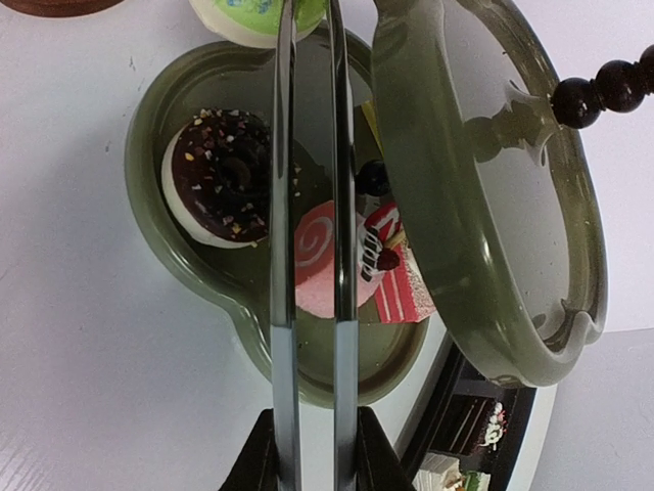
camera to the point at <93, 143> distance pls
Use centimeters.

14.0 cm

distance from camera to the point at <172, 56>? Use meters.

0.171 m

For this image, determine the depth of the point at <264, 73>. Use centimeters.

20.3 cm

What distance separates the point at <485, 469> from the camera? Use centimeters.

33.8 cm

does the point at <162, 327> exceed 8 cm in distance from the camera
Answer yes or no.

yes

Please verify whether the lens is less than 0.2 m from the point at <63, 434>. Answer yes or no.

yes

